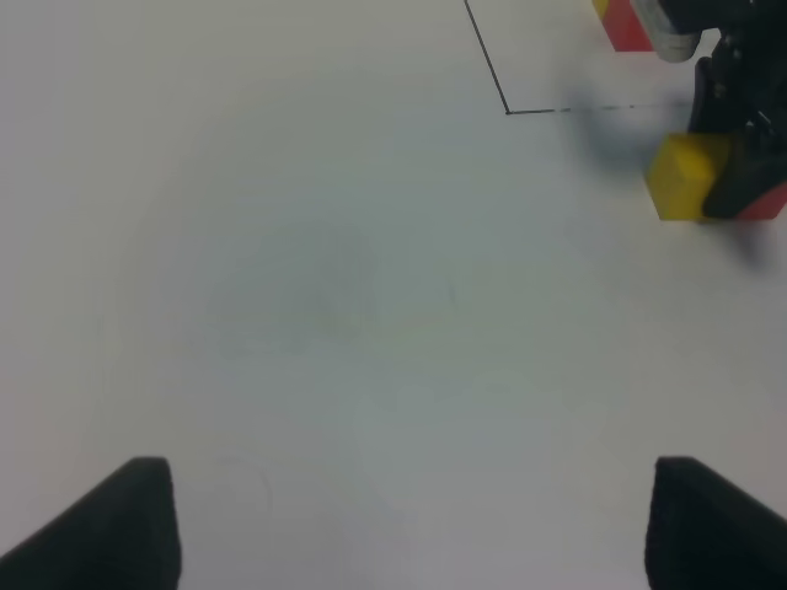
How much jaw opening does the yellow block at x=690, y=162 require?
A) 4.0 cm B) 2.0 cm C) 2.8 cm D) 5.6 cm
A
The yellow block at x=690, y=162, length end to end?
A) 3.3 cm B) 5.6 cm
B
Which one is closer to the lens, the red block at x=624, y=30 or the yellow block at x=690, y=162, in this image?
A) the yellow block B) the red block
A
